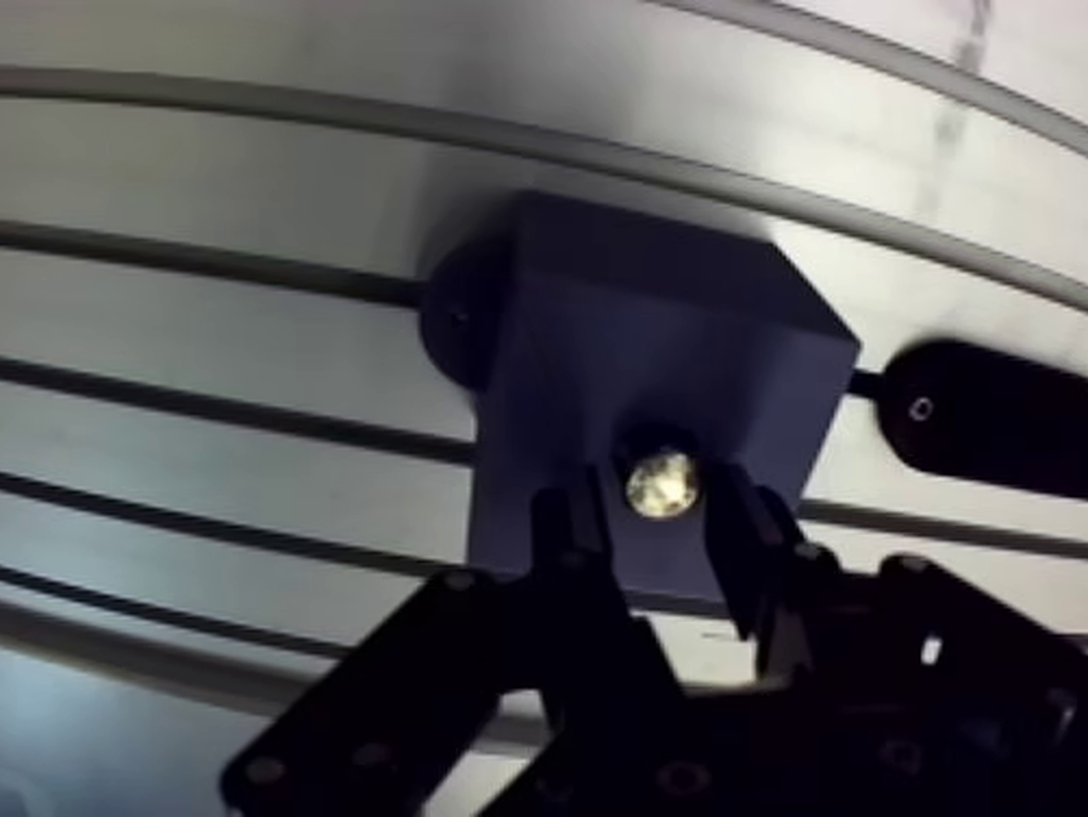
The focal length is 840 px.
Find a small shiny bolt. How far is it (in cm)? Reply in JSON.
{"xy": [663, 481], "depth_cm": 17.6}
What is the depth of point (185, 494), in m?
0.28
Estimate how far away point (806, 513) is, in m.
0.28
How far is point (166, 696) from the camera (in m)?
0.31
